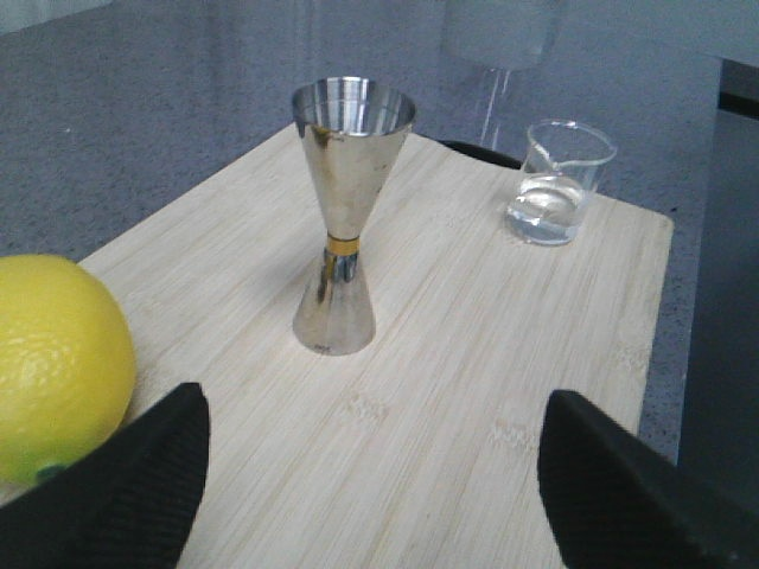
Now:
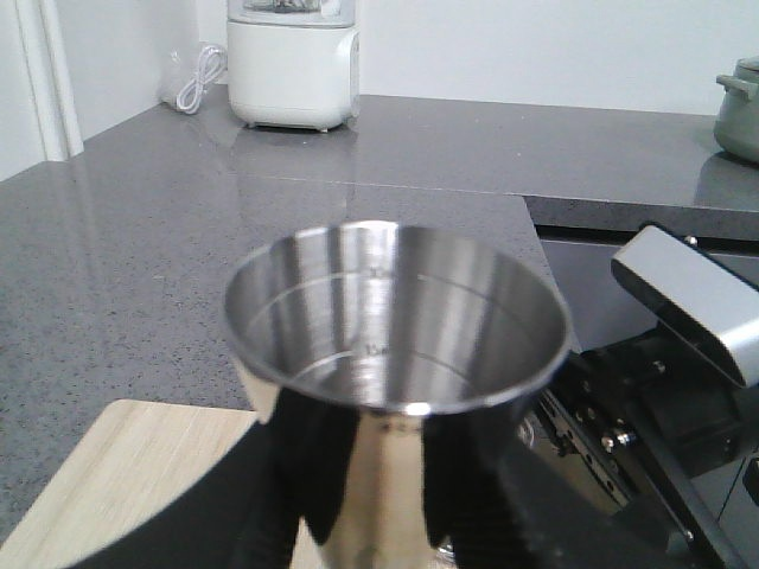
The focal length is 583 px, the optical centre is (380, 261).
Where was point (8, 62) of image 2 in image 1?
out of view
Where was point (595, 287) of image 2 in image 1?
out of view
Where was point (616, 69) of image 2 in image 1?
out of view
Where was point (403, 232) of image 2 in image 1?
moved
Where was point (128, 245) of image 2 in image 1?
[345, 26]
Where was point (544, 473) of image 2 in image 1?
on the gripper
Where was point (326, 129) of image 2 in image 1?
out of view
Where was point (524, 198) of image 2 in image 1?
[720, 63]
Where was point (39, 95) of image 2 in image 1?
out of view
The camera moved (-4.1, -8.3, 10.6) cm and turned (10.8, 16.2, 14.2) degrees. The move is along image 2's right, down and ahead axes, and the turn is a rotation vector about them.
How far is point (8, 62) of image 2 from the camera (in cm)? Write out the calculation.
Match in image 1: out of view, so can't triangulate
Depth by eye ≈ 64.9 cm
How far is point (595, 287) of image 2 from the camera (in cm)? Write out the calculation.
Match in image 1: out of view, so can't triangulate
Depth by eye ≈ 79.3 cm
